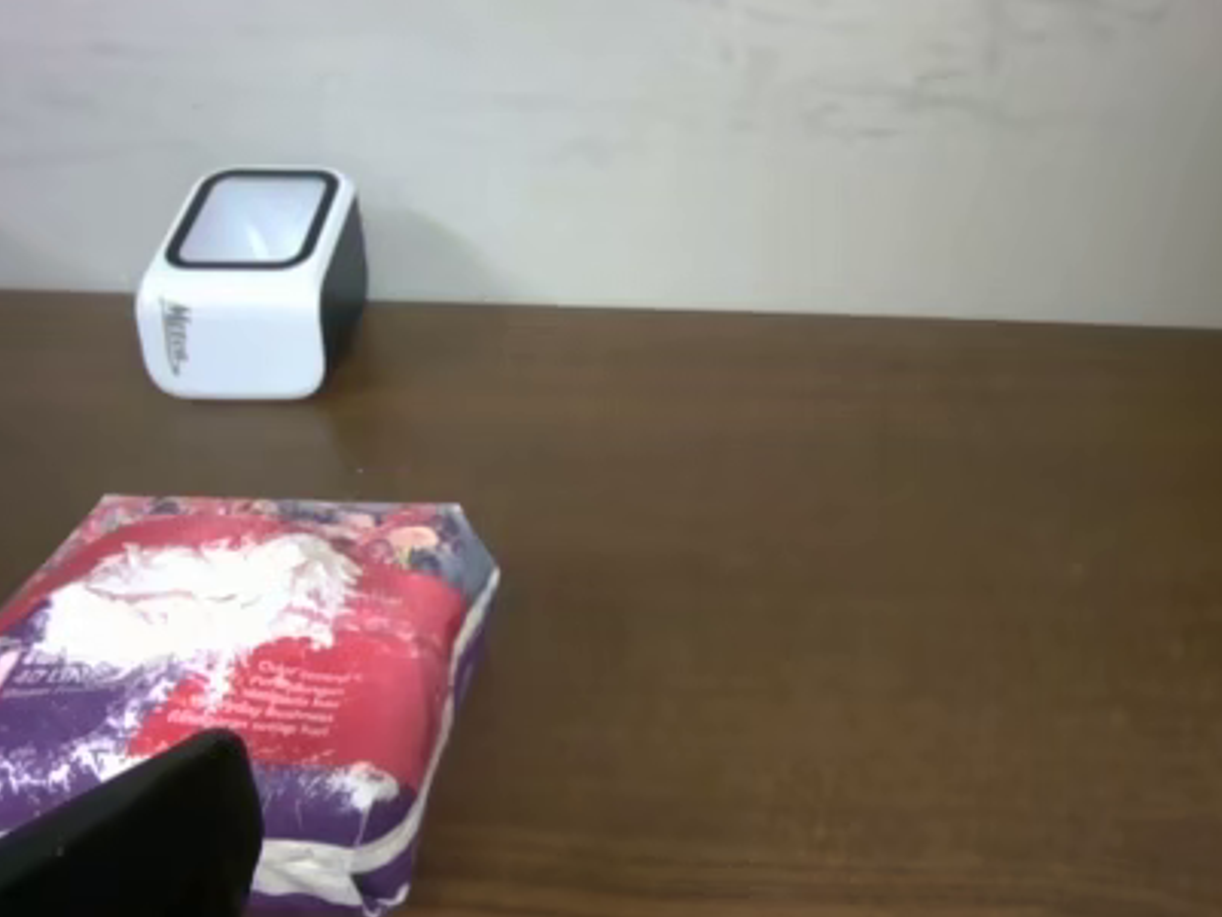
To grasp the scanner seen at (251, 278), what opening width is needed? Roughly 0.113 m.
What distance is the scanner seen at (251, 278) from the camera at? Roughly 0.486 m.
